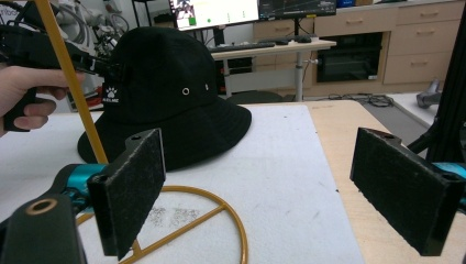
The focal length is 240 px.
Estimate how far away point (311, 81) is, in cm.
256.5
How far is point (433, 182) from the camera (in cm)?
6.5
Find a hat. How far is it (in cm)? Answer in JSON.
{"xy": [165, 87], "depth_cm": 31.4}
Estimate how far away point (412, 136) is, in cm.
163.0
